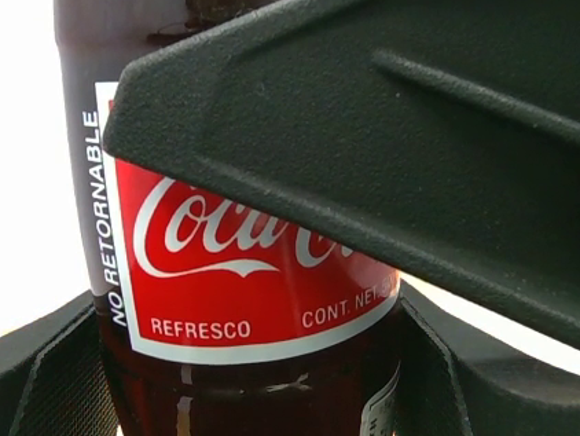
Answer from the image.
What is the depth value of the bottle @ column 249, row 348, in cm? Just the number.
8.7

How far from the tips of my gripper is the red label @ column 227, row 284, in cm? Just the number.
6.6

